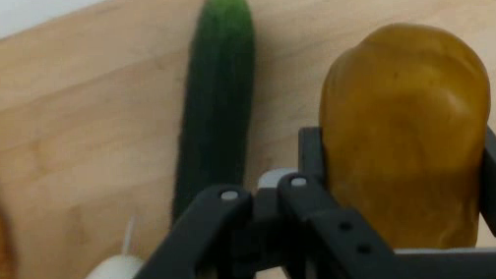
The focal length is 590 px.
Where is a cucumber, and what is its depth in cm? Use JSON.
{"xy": [220, 74], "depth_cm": 33.1}
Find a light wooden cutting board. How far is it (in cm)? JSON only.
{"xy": [83, 88], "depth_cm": 37.5}
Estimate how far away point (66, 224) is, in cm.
37.2
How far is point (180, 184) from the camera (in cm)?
33.2
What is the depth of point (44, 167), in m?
0.376
